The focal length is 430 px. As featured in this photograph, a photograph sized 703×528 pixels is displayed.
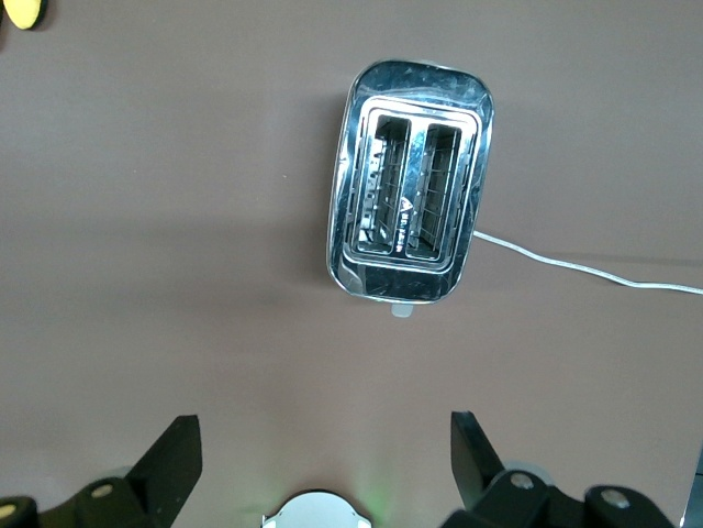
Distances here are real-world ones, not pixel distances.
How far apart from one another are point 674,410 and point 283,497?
0.69 metres

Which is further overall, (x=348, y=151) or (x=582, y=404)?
(x=582, y=404)

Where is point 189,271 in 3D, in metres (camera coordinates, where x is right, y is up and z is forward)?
(-0.245, -0.008, 0.631)

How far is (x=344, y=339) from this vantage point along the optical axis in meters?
0.67

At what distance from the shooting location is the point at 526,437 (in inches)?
28.42

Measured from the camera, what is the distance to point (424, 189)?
21.44 inches

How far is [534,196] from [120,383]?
70.0 centimetres

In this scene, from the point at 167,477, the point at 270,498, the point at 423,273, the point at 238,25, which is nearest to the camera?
the point at 167,477

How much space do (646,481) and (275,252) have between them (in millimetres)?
767

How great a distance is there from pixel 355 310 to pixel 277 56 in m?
0.38

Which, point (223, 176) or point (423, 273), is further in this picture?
point (223, 176)

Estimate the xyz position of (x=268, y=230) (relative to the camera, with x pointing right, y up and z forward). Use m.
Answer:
(-0.125, 0.052, 0.623)

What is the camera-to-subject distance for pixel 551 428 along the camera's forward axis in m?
0.72

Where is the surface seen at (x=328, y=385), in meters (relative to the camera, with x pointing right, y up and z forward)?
(-0.040, -0.192, 0.683)

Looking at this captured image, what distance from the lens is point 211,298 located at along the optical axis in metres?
0.64

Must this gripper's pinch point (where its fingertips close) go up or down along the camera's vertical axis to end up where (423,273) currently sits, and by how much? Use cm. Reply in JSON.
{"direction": "up", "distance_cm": 5.2}

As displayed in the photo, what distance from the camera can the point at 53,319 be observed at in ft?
2.09

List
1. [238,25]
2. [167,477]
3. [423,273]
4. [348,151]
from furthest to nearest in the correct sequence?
[238,25] > [423,273] > [348,151] > [167,477]

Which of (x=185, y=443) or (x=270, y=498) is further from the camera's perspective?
(x=270, y=498)

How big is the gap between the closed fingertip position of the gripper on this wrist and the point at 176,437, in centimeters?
5.5

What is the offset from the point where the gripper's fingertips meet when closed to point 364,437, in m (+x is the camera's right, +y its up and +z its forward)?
(0.028, -0.226, 0.544)

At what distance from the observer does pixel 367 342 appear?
2.197 ft

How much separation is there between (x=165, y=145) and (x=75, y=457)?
0.53m

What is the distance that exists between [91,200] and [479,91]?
536 millimetres

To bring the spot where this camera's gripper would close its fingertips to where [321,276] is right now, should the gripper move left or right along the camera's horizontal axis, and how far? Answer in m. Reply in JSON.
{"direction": "left", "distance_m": 0.038}

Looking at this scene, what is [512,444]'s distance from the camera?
2.376 feet

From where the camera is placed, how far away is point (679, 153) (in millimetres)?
624
